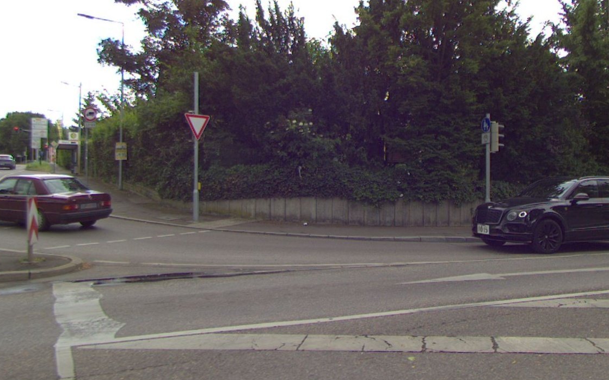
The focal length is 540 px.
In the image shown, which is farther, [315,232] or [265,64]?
[265,64]

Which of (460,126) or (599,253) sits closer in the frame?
(599,253)

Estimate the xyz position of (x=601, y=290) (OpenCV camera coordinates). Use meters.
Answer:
(3.92, 1.27, 6.91)

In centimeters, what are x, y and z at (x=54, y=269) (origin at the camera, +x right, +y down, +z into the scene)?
(-377, 115, 832)

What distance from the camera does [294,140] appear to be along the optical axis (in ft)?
54.6

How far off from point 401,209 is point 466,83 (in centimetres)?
480

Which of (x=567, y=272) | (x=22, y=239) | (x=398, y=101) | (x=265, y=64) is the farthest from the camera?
(x=398, y=101)

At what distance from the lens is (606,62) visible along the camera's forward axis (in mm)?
18953

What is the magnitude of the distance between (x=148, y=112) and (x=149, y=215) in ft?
19.6

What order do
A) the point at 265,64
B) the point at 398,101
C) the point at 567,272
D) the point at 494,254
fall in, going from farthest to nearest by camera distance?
1. the point at 398,101
2. the point at 265,64
3. the point at 494,254
4. the point at 567,272

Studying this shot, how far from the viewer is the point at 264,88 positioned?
16911mm

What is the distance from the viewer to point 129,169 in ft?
91.2

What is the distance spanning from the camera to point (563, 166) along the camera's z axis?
62.7 feet

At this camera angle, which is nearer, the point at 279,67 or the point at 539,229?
the point at 539,229

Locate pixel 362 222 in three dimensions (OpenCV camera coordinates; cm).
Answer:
(171, 91, 1557)

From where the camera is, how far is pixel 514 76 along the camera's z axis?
18.4m

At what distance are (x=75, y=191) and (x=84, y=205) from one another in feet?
1.27

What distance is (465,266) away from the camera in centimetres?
879

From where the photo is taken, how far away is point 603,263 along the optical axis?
933 cm

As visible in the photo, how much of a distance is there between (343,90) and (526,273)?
9.88 metres

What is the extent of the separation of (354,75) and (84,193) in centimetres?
869

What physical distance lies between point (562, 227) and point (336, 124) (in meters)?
8.64

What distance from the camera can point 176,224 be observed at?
13.9 m
